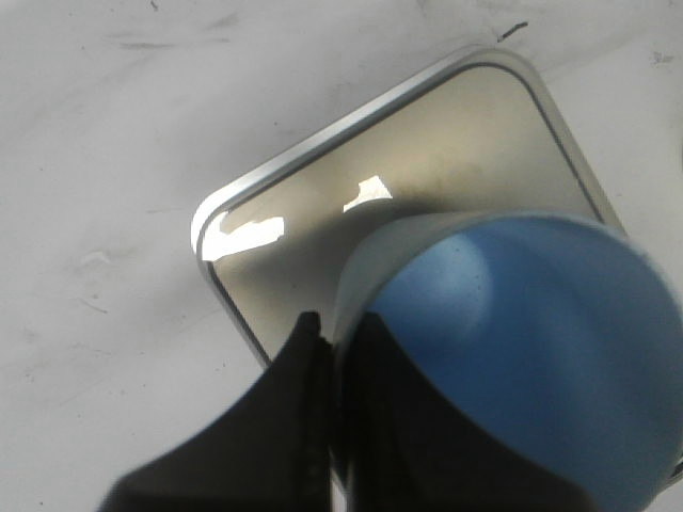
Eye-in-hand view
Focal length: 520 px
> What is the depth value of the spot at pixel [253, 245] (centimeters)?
18.8 cm
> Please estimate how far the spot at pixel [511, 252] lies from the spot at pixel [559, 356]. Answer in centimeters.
3.9 cm
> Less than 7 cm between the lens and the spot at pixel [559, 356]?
no
